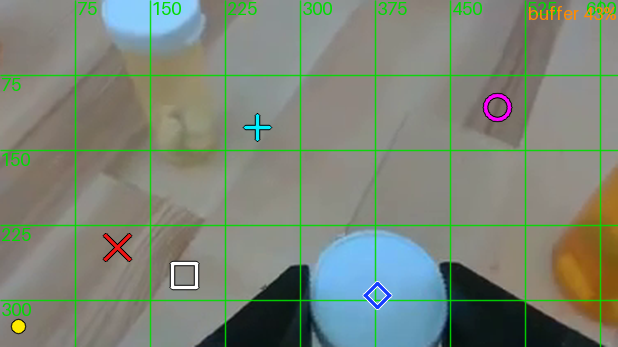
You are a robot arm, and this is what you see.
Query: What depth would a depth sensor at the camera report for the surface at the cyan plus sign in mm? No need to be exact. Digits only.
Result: 206
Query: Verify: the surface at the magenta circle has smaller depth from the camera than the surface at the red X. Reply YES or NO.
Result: NO
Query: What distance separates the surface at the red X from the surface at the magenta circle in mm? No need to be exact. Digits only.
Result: 153
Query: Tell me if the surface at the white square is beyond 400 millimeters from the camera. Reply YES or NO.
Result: NO
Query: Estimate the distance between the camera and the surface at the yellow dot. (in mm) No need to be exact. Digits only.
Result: 162
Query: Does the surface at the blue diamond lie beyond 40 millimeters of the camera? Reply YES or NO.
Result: YES
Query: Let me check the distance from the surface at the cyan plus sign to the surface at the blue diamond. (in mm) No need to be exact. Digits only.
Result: 118
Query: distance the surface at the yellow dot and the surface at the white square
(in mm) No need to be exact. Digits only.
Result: 51
